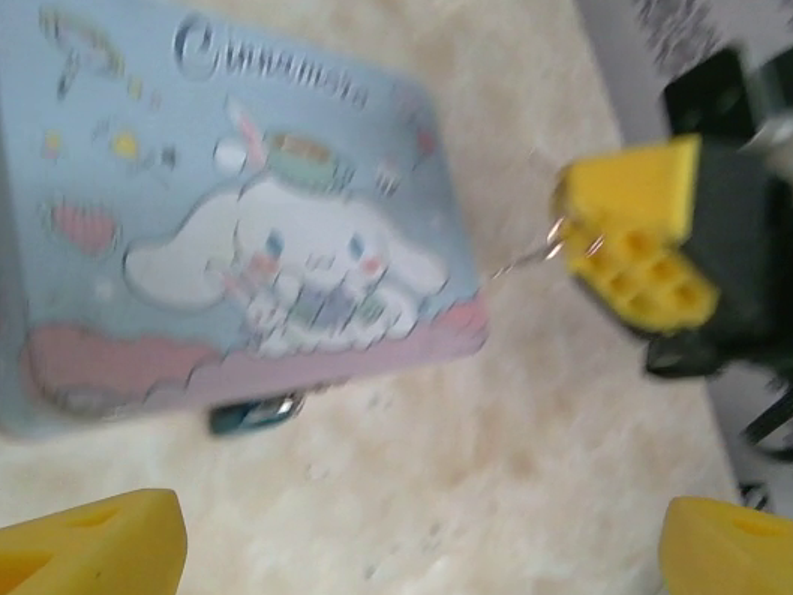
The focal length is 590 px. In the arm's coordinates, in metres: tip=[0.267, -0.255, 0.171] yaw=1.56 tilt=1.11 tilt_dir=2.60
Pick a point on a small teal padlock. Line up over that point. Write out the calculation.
Small teal padlock: at (257, 415)
Spot straight below the gripper: (89, 546)
Offset right in the picture: about 0.040 m
Offset up in the picture: about 0.047 m
Picture right, in the arm's axes = (cos(yaw), sin(yaw)) = (cos(1.56), sin(1.56)) = (0.011, 1.000)
Picture up, in the arm's axes = (-sin(yaw), cos(yaw)) = (-1.000, 0.011)
Move = offset right * picture right + offset up * picture up = 0.040 * (0.011, 1.000) + 0.047 * (-1.000, 0.011) = (-0.047, 0.041) m
Goal = tip + move = (0.267, -0.255) + (-0.047, 0.041) = (0.220, -0.214) m
Distance to move = sqrt((-0.047)^2 + 0.041^2) = 0.062 m
Already lined up (within 0.02 m)? 0.062 >= 0.02, so no
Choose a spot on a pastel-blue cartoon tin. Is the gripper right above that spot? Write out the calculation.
Pastel-blue cartoon tin: at (206, 230)
Spot straight below the gripper: (89, 546)
Offset right in the picture: about -0.010 m (measured parallel to the ground, though from here the point appears right of the landing spot)
Offset up in the picture: about 0.086 m
Picture right, in the arm's axes = (cos(yaw), sin(yaw)) = (cos(1.56), sin(1.56)) = (0.011, 1.000)
Picture up, in the arm's axes = (-sin(yaw), cos(yaw)) = (-1.000, 0.011)
Move = offset right * picture right + offset up * picture up = -0.010 * (0.011, 1.000) + 0.086 * (-1.000, 0.011) = (-0.086, -0.009) m
Goal = tip + move = (0.267, -0.255) + (-0.086, -0.009) = (0.181, -0.264) m
Distance to move = sqrt((-0.086)^2 + (-0.009)^2) = 0.086 m
Lined up (within 0.02 m)? 0.086 >= 0.02, so no
